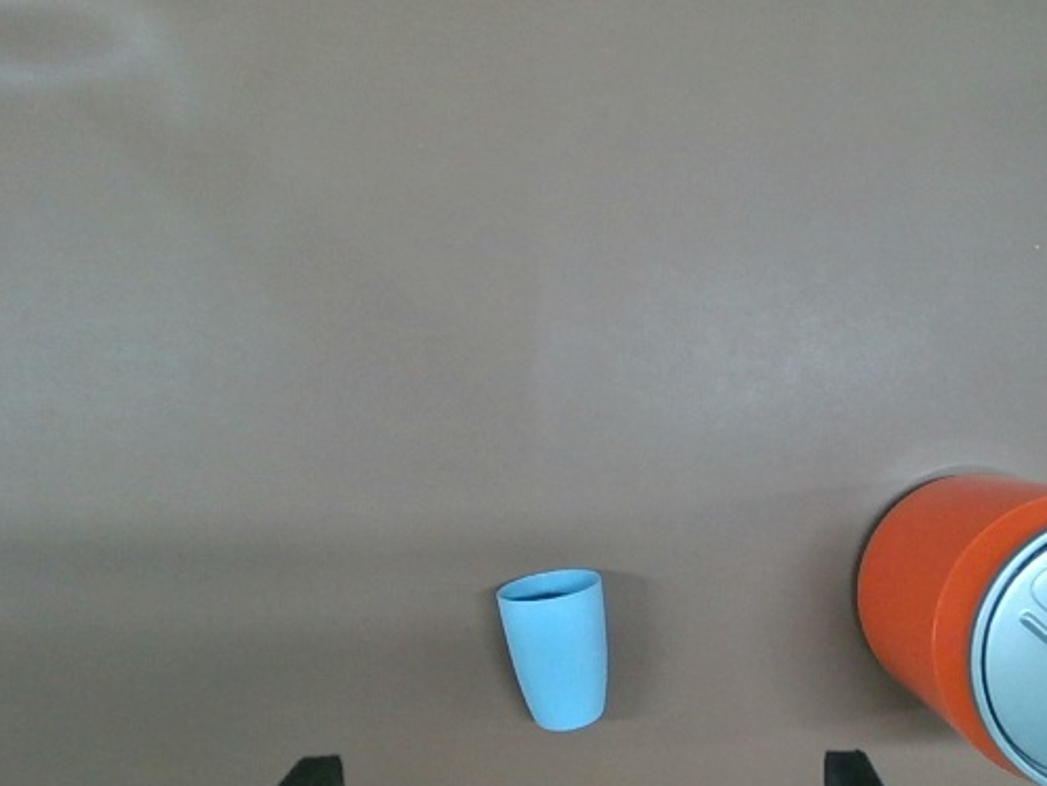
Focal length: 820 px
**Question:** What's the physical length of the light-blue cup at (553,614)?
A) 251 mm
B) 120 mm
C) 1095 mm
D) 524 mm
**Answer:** B) 120 mm

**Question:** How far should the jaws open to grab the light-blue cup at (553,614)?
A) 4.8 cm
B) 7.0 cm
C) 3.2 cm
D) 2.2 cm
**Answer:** B) 7.0 cm

